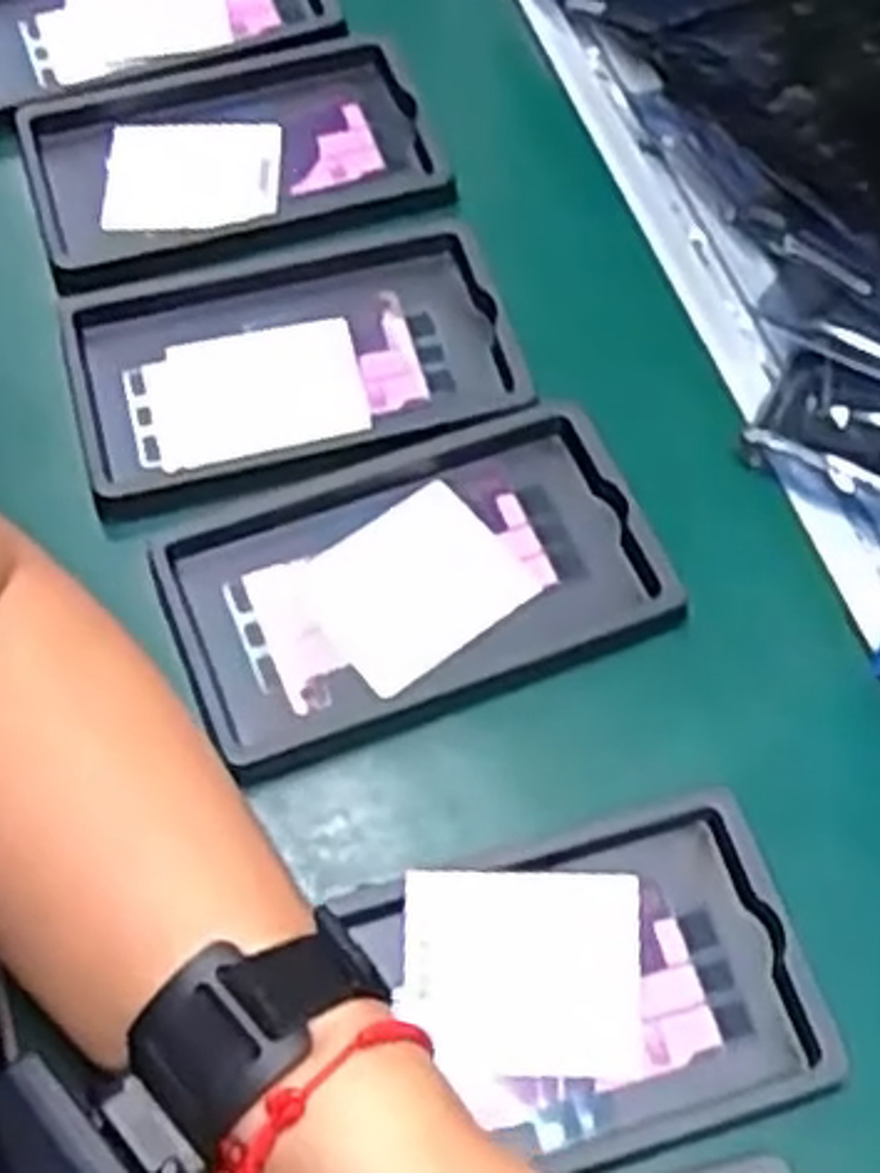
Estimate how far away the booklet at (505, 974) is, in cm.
43.5
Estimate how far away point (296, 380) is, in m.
0.54
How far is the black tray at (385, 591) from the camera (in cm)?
50.3
